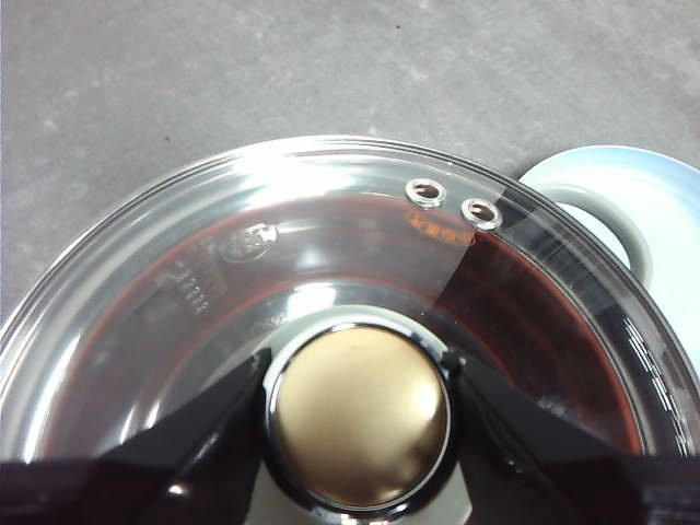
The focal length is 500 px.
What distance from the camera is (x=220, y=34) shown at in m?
0.437

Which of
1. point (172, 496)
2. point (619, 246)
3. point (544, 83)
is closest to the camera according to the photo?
point (172, 496)

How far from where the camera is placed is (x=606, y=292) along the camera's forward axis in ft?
0.595

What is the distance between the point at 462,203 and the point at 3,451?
0.178m

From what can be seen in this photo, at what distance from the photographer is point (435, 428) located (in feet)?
0.374

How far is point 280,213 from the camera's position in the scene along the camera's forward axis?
8.03 inches

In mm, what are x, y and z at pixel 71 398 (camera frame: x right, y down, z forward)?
(-99, 47, 173)

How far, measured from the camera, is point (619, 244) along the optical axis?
0.364m

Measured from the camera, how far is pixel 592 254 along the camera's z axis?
0.189 m

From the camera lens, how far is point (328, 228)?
20.6 centimetres

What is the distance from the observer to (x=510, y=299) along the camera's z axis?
19.0cm

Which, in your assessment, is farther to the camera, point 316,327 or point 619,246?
point 619,246

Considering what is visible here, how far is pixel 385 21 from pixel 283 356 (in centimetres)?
41.9

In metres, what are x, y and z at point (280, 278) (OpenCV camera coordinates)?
(-0.033, 0.006, 0.207)

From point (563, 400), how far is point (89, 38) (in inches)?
18.09

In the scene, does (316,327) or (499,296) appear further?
(499,296)

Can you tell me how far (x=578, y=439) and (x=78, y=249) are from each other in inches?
6.88

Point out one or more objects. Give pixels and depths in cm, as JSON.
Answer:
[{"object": "lid", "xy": [329, 252], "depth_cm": 20.8}, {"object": "round knob", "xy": [359, 412], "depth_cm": 11.7}]
